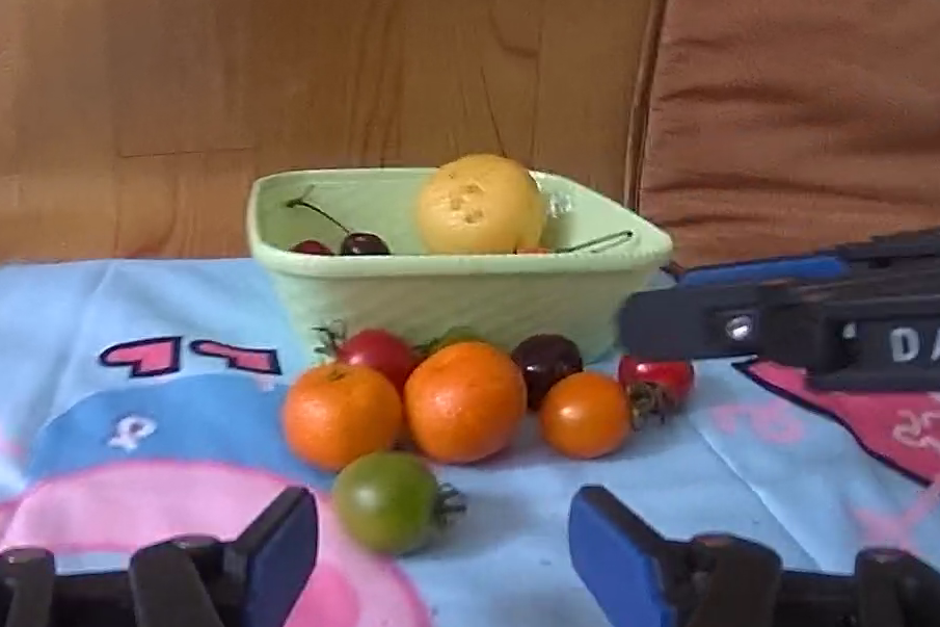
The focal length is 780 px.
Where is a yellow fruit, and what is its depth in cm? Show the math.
Position in the image: (479, 203)
Opposite edges: (417, 204), (543, 204)
Span in the image = 543 - 417 = 126 px
Real span ≈ 6.4 cm
Distance = focal length × real span / span in the image = 780 × 6.4 / 126 = 39.6 cm
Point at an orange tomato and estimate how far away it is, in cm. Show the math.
Position in the image: (467, 395)
Opposite edges: (409, 424), (524, 380)
Span in the image = √((524 - 409)² + (424 - 380)²) = 123 px
Real span ≈ 4.0 cm
Distance = focal length × real span / span in the image = 780 × 4.0 / 123 = 25.4 cm
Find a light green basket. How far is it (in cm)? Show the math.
Position in the image: (410, 291)
Opposite edges: (250, 246), (657, 272)
Span in the image = √((657 - 250)² + (272 - 246)²) = 408 px
Real span ≈ 15.8 cm
Distance = focal length × real span / span in the image = 780 × 15.8 / 408 = 30.2 cm
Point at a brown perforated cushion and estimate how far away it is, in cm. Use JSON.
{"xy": [813, 104], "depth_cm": 50.6}
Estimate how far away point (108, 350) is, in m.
0.307
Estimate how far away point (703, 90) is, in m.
0.487
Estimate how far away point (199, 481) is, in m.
0.233
